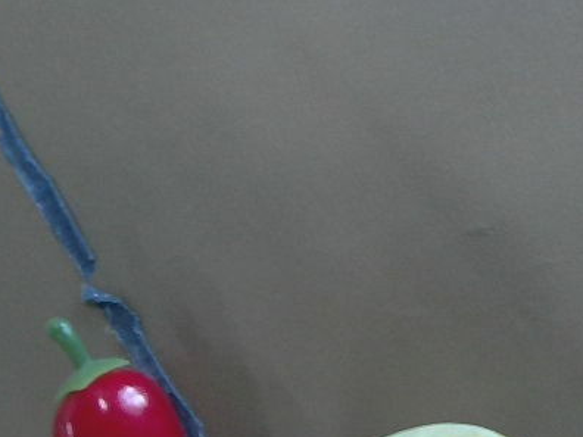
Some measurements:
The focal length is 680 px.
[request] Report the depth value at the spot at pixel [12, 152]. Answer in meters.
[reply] 0.24 m
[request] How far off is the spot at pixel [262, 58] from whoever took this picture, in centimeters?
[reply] 22 cm
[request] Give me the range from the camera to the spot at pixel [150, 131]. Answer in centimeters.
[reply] 23 cm
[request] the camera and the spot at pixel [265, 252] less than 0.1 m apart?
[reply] no
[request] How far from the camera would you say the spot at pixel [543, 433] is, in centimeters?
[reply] 19 cm
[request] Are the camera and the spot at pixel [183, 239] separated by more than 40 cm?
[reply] no
